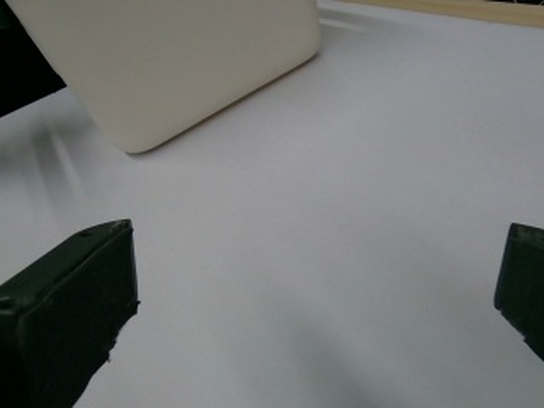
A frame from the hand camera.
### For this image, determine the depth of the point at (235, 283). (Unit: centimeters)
21.7 centimeters

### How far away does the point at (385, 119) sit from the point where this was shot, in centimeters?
28.8 centimeters

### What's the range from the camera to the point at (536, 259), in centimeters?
6.7 centimeters

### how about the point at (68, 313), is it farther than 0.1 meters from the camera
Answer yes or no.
No

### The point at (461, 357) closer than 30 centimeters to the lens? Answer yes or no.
Yes

